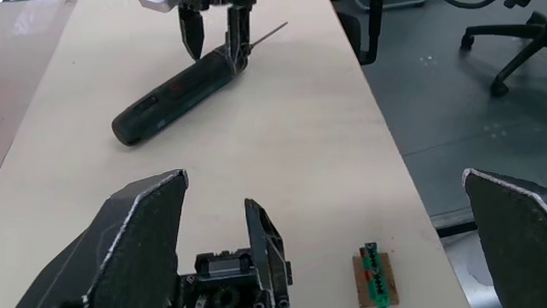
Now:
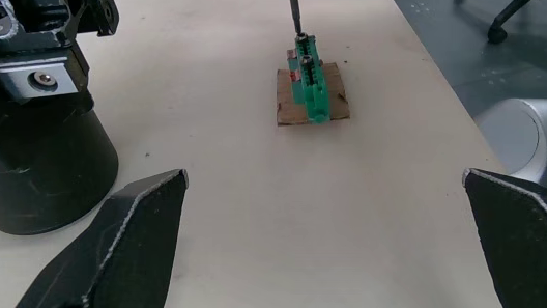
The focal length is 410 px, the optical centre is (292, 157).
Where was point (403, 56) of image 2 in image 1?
[427, 249]
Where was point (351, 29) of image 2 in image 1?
[394, 223]
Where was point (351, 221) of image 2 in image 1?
out of view
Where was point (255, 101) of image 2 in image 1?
[343, 284]
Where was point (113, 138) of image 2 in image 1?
out of view
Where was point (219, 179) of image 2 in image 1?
out of view
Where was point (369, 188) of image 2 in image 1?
out of view
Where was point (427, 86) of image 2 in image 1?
[442, 276]
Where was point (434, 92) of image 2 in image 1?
[446, 281]
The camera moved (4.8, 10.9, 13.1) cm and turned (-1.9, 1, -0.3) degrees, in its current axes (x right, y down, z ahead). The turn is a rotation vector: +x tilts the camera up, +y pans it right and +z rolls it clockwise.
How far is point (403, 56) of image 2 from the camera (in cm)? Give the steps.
Same point in image 1: (427, 249)
Lens distortion: small
Without the rotation = (427, 249) rotated by (1.9, -1, 0.3) degrees = (418, 235)
Disparity in y = 235 − 56 = 179 px
Pixels from centre = 235 − 157 = 78 px
Depth = (focal length × move down − pixels from centre × move ahead) ÷ disparity = (410 × 10.9 − 78 × 13.1) ÷ 179 = (4469 − 1021.8) ÷ 179 = 3447.2 ÷ 179 = 19.3 cm
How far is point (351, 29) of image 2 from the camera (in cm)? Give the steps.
Same point in image 1: (394, 223)
Lens distortion: small
Without the rotation = (394, 223) rotated by (1.9, -1, 0.3) degrees = (386, 209)
Disparity in y = 209 − 29 = 180 px
Pixels from centre = 209 − 157 = 52 px
Depth = (focal length × move down − pixels from centre × move ahead) ÷ disparity = (410 × 10.9 − 52 × 13.1) ÷ 180 = (4469 − 681.2) ÷ 180 = 3787.8 ÷ 180 = 21.0 cm
